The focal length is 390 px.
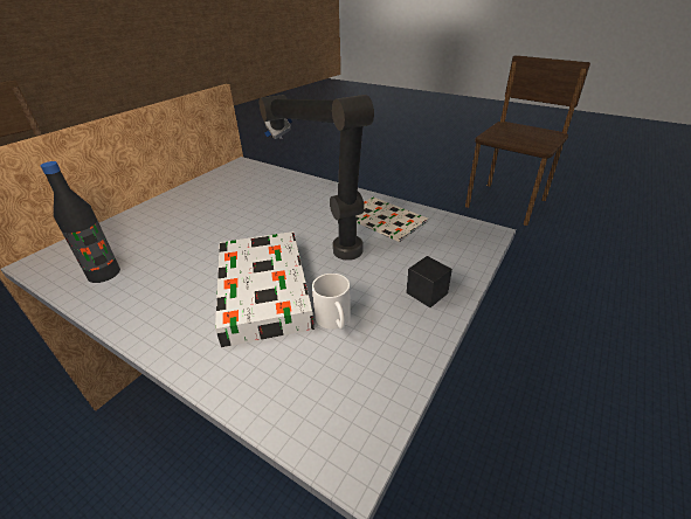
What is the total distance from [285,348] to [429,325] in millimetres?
310

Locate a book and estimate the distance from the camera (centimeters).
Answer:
(389,219), 117.9 centimeters

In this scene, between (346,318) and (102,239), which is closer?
(346,318)

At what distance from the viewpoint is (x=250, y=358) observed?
78.5 centimetres

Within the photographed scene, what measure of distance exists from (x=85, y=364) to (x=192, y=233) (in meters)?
0.631

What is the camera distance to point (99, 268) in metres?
0.969

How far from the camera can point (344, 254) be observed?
1019 mm

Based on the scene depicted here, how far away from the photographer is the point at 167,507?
117.0cm

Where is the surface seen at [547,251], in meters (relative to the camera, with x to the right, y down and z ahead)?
(1.119, -0.042, 2.117)

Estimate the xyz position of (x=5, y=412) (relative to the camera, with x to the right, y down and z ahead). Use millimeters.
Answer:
(-1229, 551, 1441)

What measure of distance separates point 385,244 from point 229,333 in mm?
494

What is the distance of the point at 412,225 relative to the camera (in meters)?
1.149

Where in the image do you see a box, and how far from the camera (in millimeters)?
(261, 290), 861 millimeters

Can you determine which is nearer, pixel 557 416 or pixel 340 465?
pixel 340 465

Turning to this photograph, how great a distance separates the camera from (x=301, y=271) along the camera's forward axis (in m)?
0.909

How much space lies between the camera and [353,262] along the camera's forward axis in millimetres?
1027

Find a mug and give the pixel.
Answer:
[331, 305]

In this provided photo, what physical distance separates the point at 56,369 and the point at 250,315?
127.9 centimetres

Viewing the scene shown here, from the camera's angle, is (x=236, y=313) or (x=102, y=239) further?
(x=102, y=239)

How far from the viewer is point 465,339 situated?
1.640 m
